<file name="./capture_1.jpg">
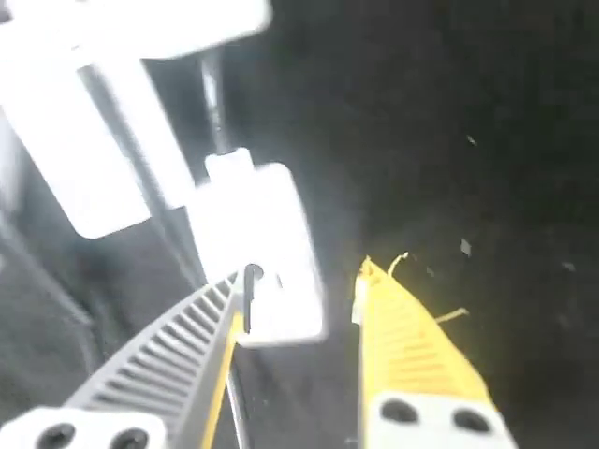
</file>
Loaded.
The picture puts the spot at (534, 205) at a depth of 12.6 centimetres.
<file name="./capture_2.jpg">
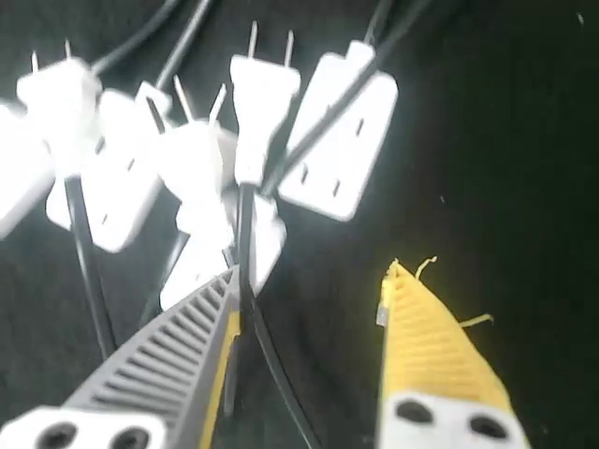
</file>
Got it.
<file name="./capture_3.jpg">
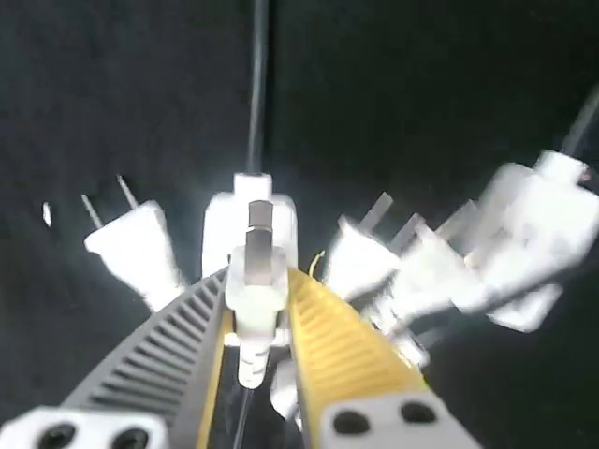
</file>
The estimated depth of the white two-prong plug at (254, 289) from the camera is 10.4 centimetres.
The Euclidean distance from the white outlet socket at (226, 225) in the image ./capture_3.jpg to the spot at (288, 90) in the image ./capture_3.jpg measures 4.4 centimetres.
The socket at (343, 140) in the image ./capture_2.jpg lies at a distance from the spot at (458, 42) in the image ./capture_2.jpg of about 5.8 centimetres.
